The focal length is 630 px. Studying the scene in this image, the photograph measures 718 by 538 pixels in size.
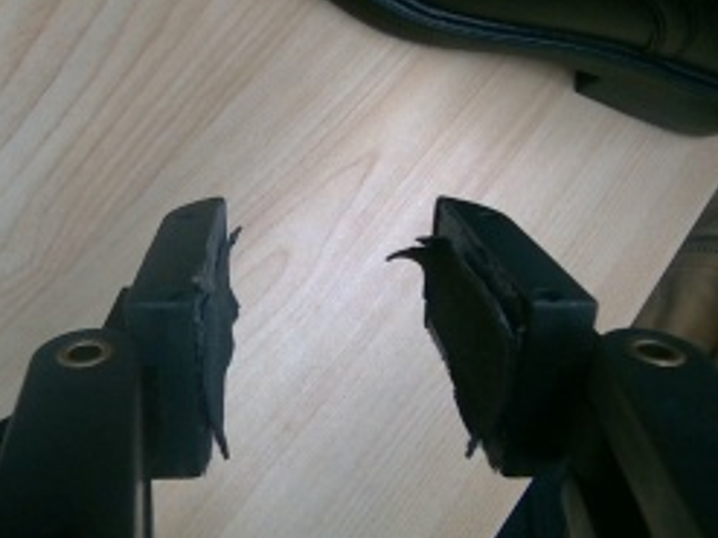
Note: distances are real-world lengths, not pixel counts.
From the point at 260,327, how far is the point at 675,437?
0.16 meters

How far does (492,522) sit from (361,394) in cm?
7.1

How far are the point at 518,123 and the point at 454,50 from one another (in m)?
0.04

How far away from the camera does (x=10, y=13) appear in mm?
182

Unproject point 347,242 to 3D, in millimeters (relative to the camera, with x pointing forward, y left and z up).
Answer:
(223, 5, 9)

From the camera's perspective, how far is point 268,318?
0.688ft

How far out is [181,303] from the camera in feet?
0.25

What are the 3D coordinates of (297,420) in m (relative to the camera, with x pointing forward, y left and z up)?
(0.211, 0.021, -0.051)

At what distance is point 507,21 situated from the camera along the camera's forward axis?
226mm

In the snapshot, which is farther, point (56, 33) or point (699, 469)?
point (56, 33)

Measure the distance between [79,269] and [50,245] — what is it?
0.44 inches

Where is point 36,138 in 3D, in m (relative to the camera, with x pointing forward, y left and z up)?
(0.183, 0.099, 0.040)

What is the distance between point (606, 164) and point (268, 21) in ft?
0.49

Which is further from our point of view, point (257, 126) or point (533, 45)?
point (533, 45)

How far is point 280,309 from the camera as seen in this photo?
0.21 m

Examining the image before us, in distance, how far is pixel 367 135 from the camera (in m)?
0.23

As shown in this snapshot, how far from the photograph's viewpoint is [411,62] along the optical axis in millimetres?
239

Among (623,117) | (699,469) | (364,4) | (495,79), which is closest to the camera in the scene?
(699,469)

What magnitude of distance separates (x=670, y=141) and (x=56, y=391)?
0.29m

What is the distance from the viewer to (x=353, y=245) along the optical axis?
224 millimetres

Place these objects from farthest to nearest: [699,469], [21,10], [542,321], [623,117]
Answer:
[623,117], [21,10], [542,321], [699,469]

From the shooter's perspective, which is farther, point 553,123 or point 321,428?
point 553,123

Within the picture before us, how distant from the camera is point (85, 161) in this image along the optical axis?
189mm
